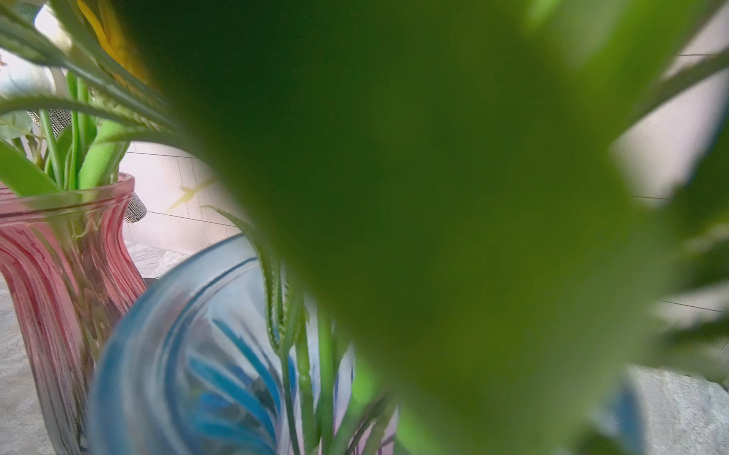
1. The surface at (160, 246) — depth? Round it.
roughly 59 cm
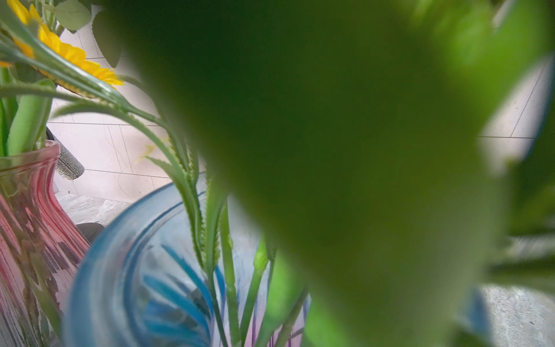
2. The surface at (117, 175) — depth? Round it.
roughly 49 cm
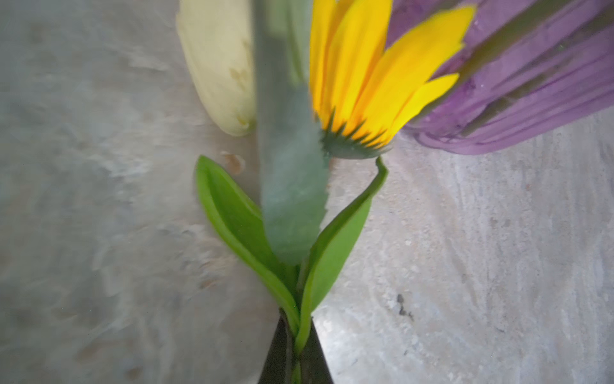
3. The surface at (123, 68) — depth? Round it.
roughly 9 cm
